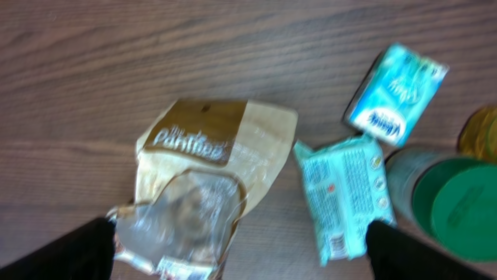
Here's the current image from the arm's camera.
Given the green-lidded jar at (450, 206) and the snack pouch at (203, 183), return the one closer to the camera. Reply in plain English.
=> The green-lidded jar, by the look of it.
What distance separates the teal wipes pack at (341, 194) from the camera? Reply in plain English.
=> The teal wipes pack at (341, 194) sits about 227 millimeters away.
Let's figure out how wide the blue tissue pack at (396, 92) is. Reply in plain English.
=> Somewhere near 54 millimeters.
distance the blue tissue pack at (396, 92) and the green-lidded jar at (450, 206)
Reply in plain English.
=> I'd say 96 millimeters.
